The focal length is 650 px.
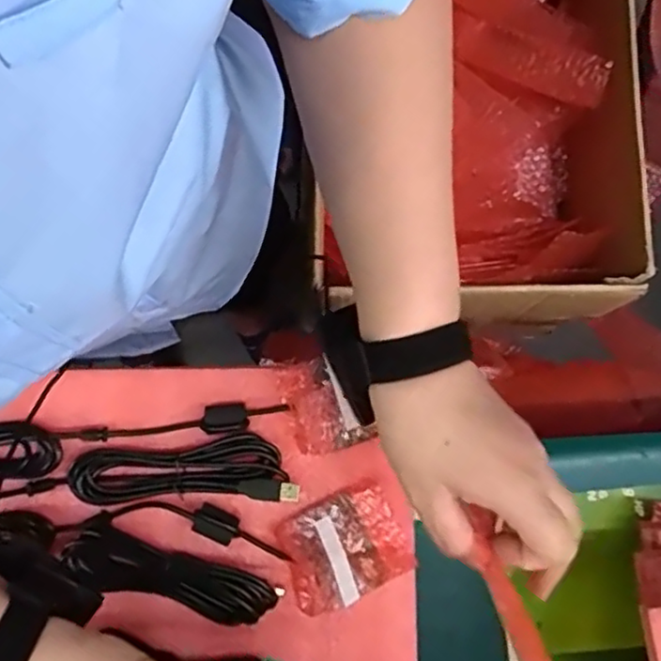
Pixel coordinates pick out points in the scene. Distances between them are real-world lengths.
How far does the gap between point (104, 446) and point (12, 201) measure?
1.043ft

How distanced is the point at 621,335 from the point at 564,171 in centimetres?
29.0

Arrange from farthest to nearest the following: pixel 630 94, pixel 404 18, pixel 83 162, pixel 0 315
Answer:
pixel 630 94 → pixel 404 18 → pixel 0 315 → pixel 83 162

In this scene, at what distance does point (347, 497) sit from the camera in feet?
1.556

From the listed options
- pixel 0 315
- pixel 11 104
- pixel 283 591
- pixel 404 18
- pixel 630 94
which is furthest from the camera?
pixel 630 94

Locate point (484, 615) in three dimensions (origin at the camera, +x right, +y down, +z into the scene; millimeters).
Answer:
(130, 241, 549)

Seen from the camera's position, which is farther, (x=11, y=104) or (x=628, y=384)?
(x=628, y=384)

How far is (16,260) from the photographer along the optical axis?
0.683ft

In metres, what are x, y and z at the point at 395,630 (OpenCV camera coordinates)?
(0.047, 0.218, 0.473)

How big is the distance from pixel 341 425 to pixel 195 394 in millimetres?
113

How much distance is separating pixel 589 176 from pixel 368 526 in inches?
16.75

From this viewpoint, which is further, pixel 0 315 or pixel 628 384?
pixel 628 384

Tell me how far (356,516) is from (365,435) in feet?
0.194

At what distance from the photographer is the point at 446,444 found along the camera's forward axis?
0.320 meters

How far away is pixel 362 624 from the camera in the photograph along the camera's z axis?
0.475m

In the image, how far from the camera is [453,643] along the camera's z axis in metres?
0.544

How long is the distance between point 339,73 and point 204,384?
260 millimetres

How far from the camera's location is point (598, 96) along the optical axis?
24.79 inches

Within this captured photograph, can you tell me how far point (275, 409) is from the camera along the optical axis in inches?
19.11

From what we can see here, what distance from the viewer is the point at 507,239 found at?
0.668 meters

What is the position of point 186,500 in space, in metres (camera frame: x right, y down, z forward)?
(-0.103, 0.122, 0.466)

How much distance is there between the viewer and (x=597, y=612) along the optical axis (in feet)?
1.844
